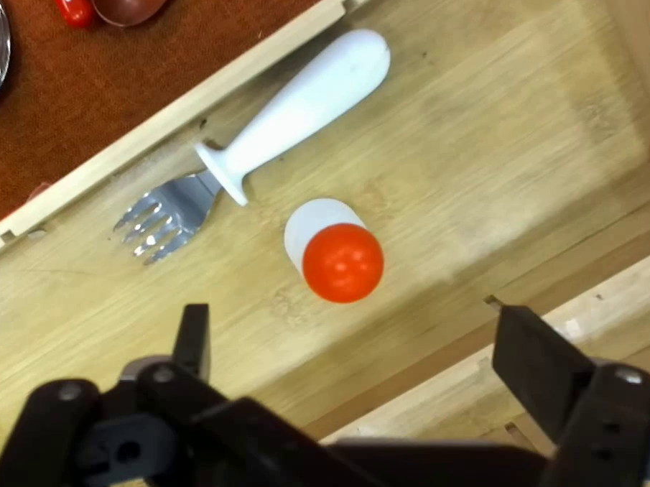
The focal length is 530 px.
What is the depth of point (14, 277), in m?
0.249
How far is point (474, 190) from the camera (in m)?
0.233
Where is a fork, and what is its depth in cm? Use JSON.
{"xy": [342, 75], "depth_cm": 20.3}
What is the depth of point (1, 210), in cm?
37.0
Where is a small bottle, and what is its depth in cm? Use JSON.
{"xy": [332, 248], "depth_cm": 18.1}
